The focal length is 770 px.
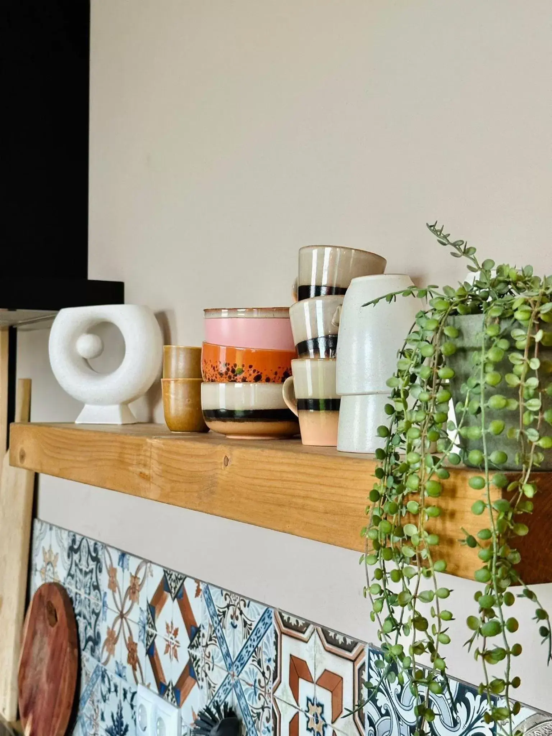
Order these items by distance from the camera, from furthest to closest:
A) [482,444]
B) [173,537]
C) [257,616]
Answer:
1. [173,537]
2. [257,616]
3. [482,444]

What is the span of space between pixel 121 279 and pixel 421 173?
844 mm

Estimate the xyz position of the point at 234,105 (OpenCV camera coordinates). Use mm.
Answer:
(-66, -421, 1241)

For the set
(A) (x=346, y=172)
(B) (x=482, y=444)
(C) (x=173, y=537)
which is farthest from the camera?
(C) (x=173, y=537)

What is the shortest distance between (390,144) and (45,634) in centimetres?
146

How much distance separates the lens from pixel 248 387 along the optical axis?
904mm

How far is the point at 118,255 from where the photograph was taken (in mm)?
1602

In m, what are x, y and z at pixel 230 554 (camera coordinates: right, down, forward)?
(-0.07, 0.30, 1.25)

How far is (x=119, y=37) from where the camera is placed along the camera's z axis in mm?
1639

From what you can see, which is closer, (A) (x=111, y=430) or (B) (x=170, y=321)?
(A) (x=111, y=430)

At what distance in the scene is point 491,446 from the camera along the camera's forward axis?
1.81ft

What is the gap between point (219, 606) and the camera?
50.6 inches

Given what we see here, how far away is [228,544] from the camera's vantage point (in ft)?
4.09

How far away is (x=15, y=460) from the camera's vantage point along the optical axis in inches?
51.4

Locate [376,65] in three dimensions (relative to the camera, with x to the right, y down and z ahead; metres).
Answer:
(0.12, -0.37, 0.95)

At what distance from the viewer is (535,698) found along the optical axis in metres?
0.77

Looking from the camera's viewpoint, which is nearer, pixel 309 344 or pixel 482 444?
pixel 482 444

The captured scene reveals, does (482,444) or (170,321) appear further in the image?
(170,321)

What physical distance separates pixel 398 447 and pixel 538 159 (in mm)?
351

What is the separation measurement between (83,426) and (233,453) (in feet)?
1.71

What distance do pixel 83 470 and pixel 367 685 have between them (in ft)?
1.98

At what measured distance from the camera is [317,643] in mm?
1080

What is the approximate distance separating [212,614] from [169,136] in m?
0.86
